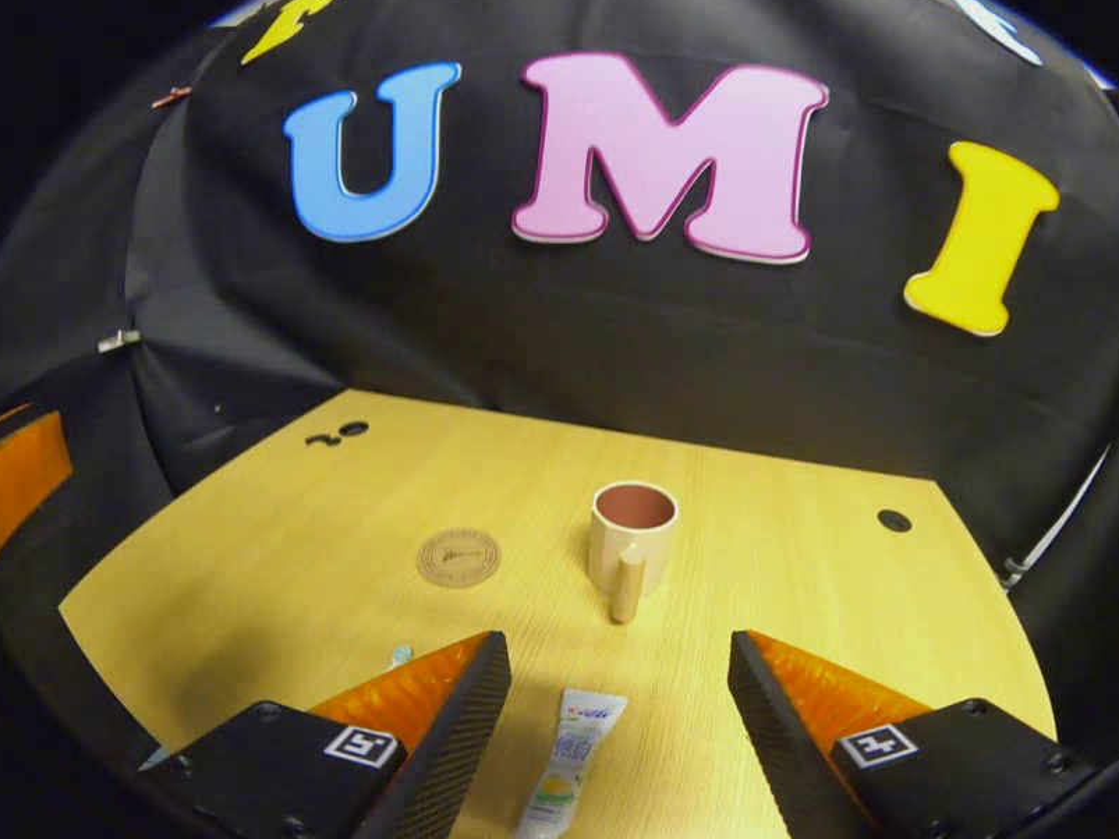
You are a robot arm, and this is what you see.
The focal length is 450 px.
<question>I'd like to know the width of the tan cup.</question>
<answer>72 mm.</answer>
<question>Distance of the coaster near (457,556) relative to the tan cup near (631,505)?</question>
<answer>192 mm.</answer>
